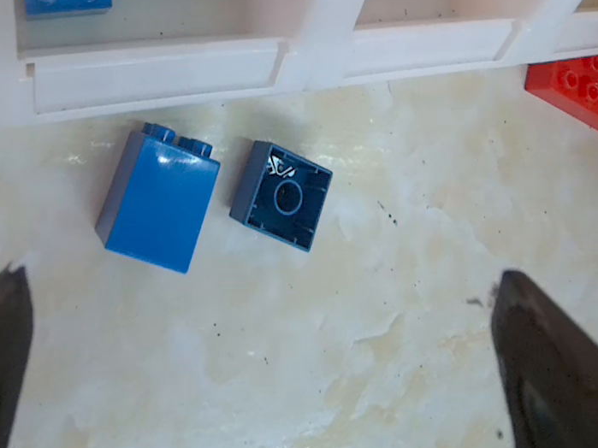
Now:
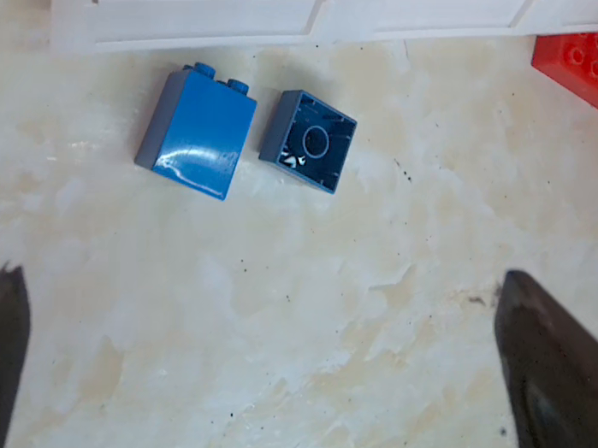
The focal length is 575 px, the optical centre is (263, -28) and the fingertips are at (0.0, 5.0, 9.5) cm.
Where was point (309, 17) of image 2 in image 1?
[272, 69]
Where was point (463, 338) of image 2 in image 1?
[456, 387]
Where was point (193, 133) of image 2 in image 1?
[153, 199]
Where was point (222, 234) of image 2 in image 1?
[192, 299]
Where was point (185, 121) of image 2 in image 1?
[142, 188]
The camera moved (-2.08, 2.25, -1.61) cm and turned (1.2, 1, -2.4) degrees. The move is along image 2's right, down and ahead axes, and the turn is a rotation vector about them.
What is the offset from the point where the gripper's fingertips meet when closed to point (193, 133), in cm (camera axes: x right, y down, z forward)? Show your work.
Same point in image 1: (153, 199)
Lens distortion: small
Without the rotation = (153, 199) rotated by (-1.2, -1, 2.4) degrees = (132, 209)
Parallax in y = 209 - 133 = 76 px
Pixels from centre = 209 - (-28) = 237 px
Depth = (focal length × move down - pixels from centre × move ahead) / parallax = (575 × 2.25 - 237 × (-1.61)) / 76 = (1293.75 - (-381.57)) / 76 = 1675.32 / 76 = 22.0 cm
Right of the camera ≈ -2.7 cm
Down from the camera ≈ 5.8 cm
From the fingertips = (right, down, depth) - fingertips = (-2.7, 5.8, 22.0) - (0.0, 5.0, 9.5) = (-2.7, 0.8, 12.5) cm
Is that point where the fingertips would close? no
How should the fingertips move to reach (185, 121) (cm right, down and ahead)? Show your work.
Same point in image 1: (142, 188)
Lens distortion: small
Without the rotation = (142, 188) rotated by (-1.2, -1, 2.4) degrees = (121, 197)
Parallax in y = 197 - 121 = 76 px
Pixels from centre = 197 - (-28) = 225 px
Depth = (focal length × move down - pixels from centre × move ahead) / parallax = (575 × 2.25 - 225 × (-1.61)) / 76 = (1293.75 - (-362.25)) / 76 = 1656 / 76 = 21.8 cm
Right of the camera ≈ -2.9 cm
Down from the camera ≈ 5.3 cm
From the fingertips = (right, down, depth) - fingertips = (-2.9, 5.3, 21.8) - (0.0, 5.0, 9.5) = (-2.9, 0.3, 12.3) cm
Is that point where the fingertips would close? no
